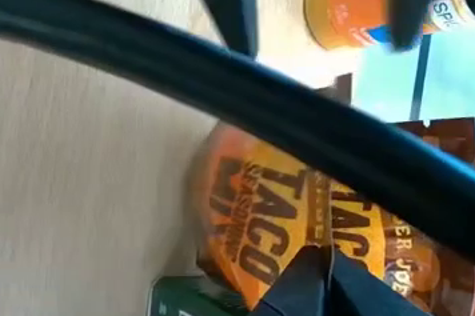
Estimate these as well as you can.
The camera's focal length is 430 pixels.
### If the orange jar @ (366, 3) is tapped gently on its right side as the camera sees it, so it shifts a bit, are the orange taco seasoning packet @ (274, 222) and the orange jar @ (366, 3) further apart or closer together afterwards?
closer together

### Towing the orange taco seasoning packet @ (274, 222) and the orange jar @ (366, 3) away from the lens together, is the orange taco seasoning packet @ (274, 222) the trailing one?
yes

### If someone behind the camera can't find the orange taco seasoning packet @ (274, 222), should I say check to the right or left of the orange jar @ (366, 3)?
left

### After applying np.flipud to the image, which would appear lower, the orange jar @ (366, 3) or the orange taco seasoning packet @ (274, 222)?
the orange jar

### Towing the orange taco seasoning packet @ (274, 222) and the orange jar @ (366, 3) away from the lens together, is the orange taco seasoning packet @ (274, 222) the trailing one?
yes

